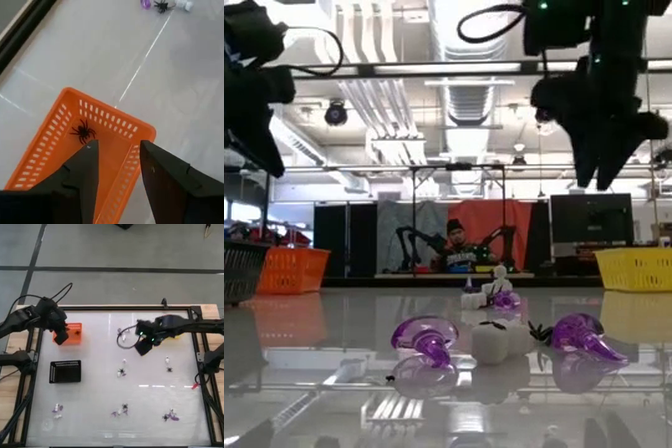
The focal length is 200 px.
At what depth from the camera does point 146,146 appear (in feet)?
0.320

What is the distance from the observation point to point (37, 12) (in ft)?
1.008

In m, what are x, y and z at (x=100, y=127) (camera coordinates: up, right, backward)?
(-0.020, -0.015, -0.265)

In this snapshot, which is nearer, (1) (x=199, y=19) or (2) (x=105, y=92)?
(2) (x=105, y=92)

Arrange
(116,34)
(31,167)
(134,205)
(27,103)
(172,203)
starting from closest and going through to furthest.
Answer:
(172,203) → (31,167) → (134,205) → (27,103) → (116,34)

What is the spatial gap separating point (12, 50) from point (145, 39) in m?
0.201

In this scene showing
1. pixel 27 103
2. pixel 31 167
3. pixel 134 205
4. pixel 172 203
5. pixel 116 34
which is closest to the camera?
pixel 172 203

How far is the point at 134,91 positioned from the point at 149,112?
0.036 metres

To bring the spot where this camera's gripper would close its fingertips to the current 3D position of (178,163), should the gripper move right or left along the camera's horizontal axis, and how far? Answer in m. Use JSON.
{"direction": "right", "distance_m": 0.021}

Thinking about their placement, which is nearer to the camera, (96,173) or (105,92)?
(96,173)

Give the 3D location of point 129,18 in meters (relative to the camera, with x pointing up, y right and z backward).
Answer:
(0.148, 0.028, -0.323)

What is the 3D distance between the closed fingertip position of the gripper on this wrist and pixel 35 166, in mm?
153

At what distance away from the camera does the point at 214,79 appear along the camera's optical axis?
11.84 inches

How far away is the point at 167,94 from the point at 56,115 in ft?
0.516

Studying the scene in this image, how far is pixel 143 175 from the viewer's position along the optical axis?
0.097 metres

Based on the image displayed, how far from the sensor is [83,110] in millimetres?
252

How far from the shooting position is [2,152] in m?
0.257

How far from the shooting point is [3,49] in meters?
0.282

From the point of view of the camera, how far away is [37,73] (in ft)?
0.952

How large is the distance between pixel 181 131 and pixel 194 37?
5.97 inches

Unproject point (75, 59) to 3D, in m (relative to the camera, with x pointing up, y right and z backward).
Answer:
(0.077, -0.055, -0.299)

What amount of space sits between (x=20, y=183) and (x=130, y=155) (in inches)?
5.10

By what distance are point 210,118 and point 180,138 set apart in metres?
0.053

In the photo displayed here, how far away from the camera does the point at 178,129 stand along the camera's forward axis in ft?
0.911

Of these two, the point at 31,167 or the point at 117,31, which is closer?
the point at 31,167

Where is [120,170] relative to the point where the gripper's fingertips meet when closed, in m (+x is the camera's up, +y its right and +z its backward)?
(-0.054, 0.006, -0.144)

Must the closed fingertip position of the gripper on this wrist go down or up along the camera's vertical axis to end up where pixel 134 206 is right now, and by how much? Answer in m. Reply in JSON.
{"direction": "down", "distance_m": 0.096}
